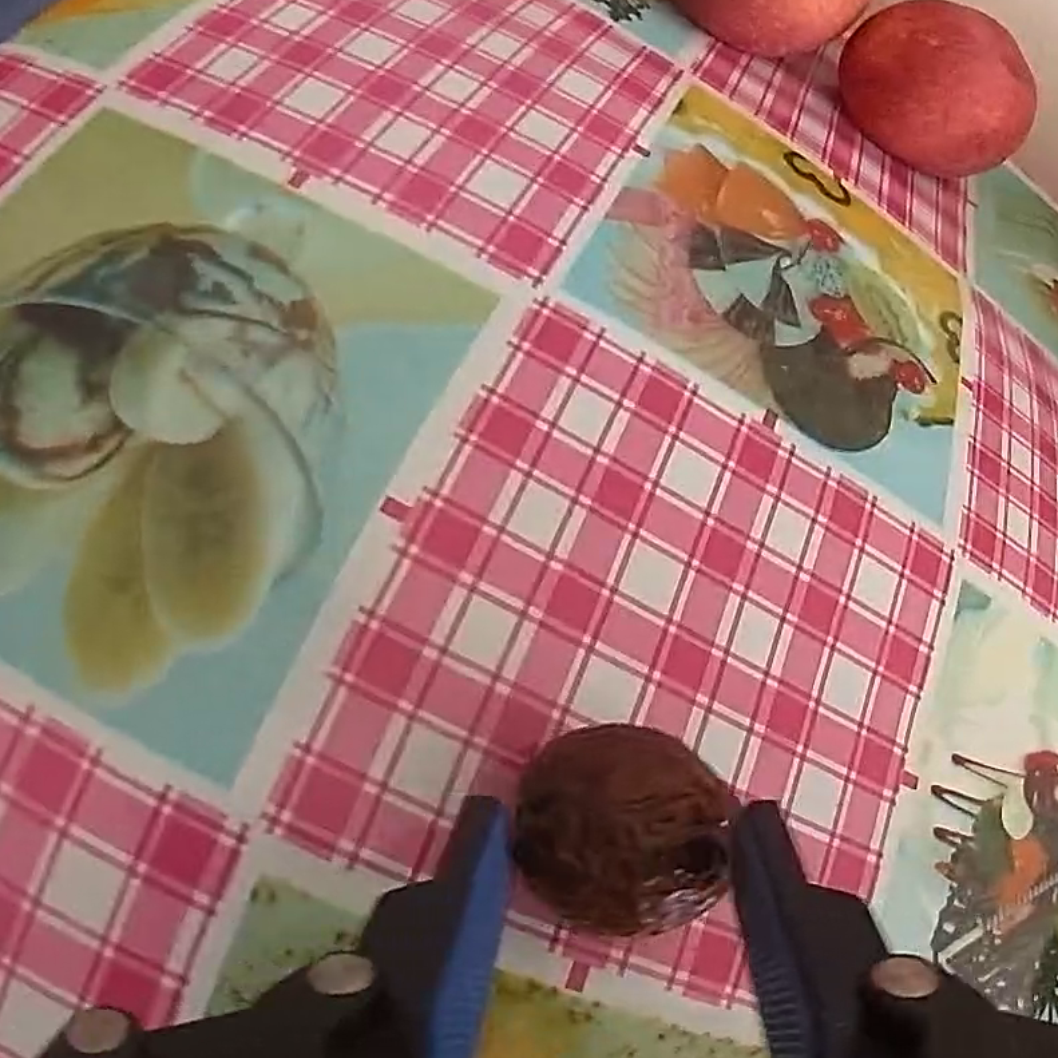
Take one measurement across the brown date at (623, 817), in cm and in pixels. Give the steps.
Physical size ~ 3.5 cm
Opposite edges: (623, 724), (623, 938)
Size in pixels = 938 - 724 = 214 px
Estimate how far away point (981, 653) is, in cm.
19.9
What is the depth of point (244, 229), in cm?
14.9
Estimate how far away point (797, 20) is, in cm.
22.9
